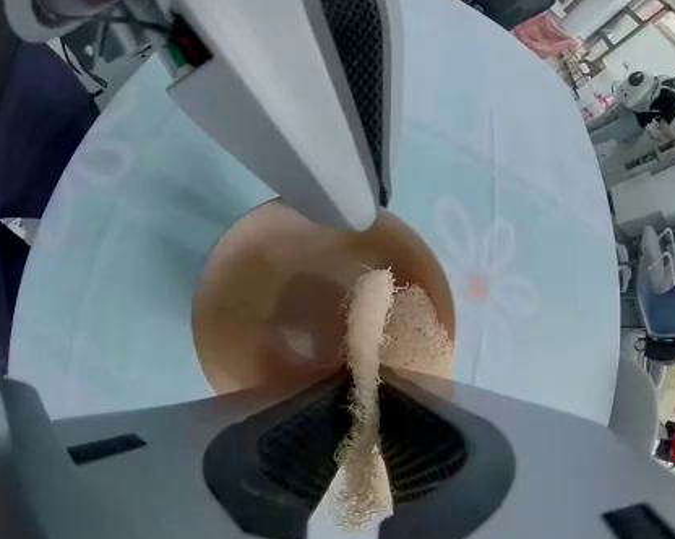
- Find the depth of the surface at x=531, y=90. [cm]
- 27.3 cm.
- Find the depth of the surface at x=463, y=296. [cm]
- 18.2 cm.
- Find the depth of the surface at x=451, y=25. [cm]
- 25.9 cm.
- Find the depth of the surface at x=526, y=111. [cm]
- 25.4 cm.
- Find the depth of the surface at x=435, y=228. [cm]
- 18.6 cm.
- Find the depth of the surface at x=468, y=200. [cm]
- 19.8 cm.
